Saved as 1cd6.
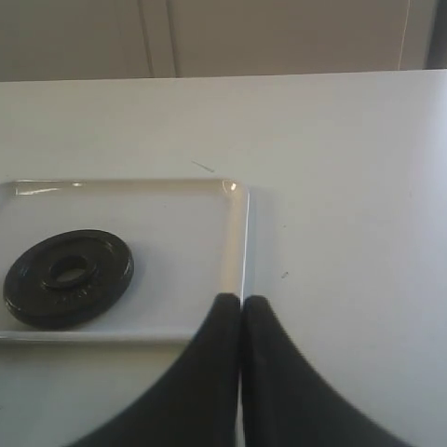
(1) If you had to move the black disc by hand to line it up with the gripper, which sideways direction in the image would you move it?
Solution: right
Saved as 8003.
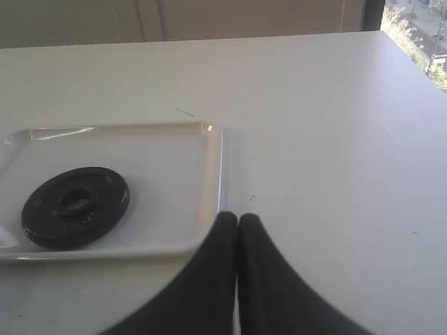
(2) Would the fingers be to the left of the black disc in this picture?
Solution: nope
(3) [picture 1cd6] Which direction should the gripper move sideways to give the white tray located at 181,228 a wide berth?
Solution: right
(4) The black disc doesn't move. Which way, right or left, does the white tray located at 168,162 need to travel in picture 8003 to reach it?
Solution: left
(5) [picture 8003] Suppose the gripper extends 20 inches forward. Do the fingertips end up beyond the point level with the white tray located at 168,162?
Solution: yep
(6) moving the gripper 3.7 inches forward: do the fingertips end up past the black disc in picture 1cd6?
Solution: nope
